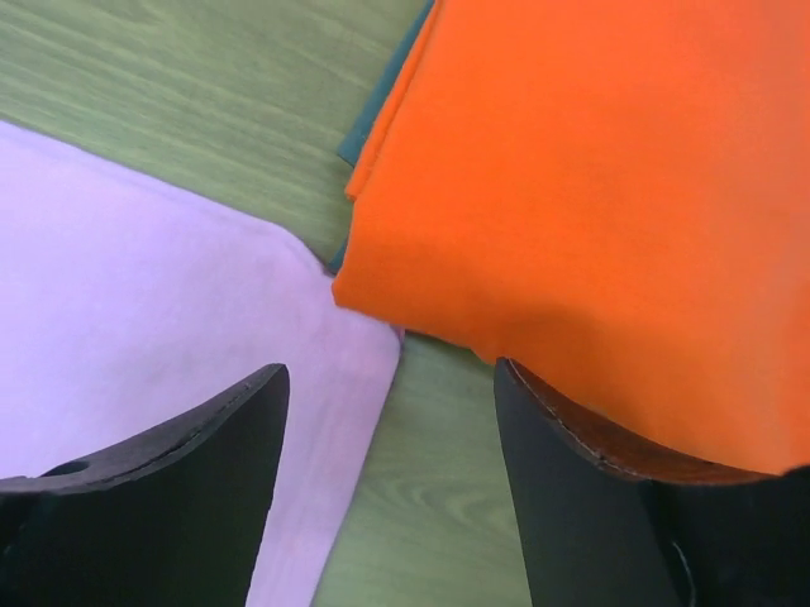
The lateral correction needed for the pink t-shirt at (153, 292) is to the left.
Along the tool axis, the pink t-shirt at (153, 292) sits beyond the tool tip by 2 in.
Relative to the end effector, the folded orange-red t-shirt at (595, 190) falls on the right.
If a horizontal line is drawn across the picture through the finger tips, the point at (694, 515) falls below it.
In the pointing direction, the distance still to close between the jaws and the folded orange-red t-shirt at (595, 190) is 2 in.
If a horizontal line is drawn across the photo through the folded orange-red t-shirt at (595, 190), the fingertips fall below it.
